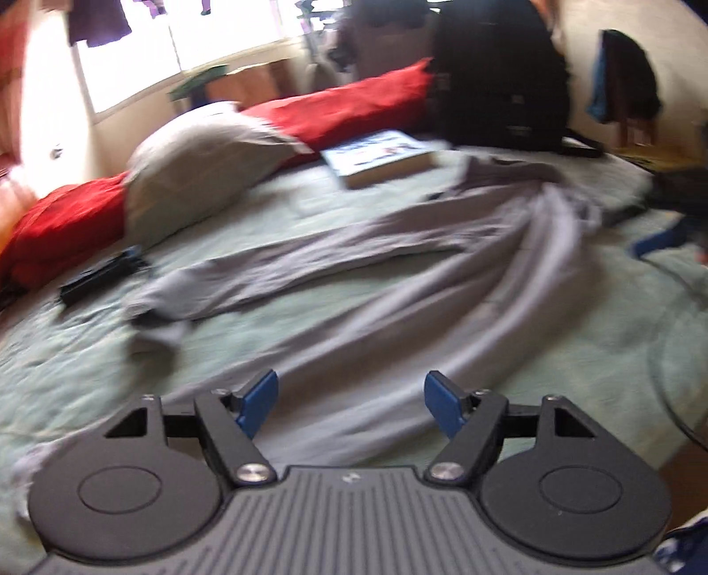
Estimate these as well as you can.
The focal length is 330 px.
Less than 10 in from the camera: is that where the book at pixel (381, 156) is?

no

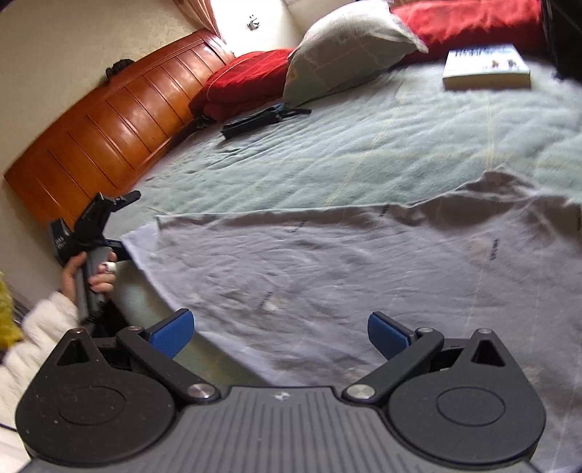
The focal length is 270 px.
Less than 10 in from the camera: is that where the pale green quilted bedspread at pixel (363, 145) is?

no

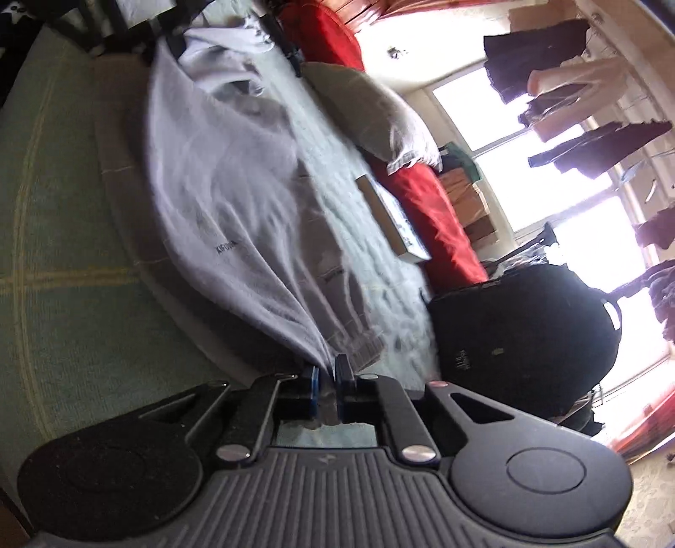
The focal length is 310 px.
Less than 10 in from the camera: is that where the flat box at pixel (392, 219) is?

no

